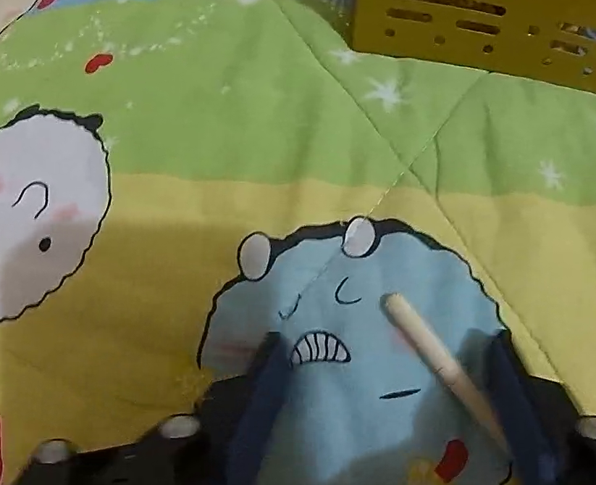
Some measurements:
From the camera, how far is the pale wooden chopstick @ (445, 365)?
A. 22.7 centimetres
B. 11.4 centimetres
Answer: B
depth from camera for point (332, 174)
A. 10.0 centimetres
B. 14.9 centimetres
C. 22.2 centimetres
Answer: B
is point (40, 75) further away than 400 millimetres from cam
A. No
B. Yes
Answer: A
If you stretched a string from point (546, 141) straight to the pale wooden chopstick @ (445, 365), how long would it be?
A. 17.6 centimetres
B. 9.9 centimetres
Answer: B
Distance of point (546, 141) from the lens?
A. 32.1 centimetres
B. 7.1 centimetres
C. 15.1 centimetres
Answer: C
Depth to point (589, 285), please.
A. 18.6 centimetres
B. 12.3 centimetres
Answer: B
